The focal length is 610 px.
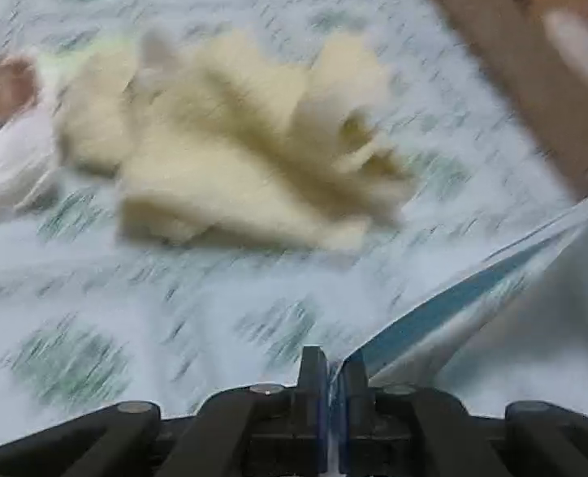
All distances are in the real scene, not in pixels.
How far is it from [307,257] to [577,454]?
21.9 cm

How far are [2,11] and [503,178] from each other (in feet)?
1.305

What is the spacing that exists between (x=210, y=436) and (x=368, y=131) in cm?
21.4

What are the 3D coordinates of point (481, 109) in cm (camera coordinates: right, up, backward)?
(12.6, 8.7, -38.9)

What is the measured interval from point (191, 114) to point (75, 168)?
7.5cm

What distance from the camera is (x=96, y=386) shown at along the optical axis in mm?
230

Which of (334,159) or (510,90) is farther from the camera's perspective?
(510,90)

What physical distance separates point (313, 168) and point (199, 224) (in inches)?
2.42

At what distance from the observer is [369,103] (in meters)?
0.282

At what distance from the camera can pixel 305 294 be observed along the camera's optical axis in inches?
10.74

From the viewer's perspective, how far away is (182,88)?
0.950ft

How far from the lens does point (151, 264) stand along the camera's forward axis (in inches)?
10.81

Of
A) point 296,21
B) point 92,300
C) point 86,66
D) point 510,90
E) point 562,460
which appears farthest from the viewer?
point 296,21

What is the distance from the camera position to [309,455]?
0.321 feet

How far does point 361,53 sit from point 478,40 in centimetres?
17.4

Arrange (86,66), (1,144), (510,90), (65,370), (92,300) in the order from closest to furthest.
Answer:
(65,370) → (92,300) → (1,144) → (86,66) → (510,90)

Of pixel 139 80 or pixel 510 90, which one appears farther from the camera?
pixel 510 90

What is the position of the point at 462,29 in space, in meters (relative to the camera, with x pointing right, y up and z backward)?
(0.136, 0.170, -0.458)

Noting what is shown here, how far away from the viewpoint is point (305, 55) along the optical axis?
411 mm

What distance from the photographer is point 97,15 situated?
42.9 cm

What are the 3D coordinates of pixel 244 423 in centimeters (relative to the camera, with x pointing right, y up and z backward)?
(-0.8, -2.9, -9.1)

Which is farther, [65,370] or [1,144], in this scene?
[1,144]

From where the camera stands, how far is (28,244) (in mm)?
273
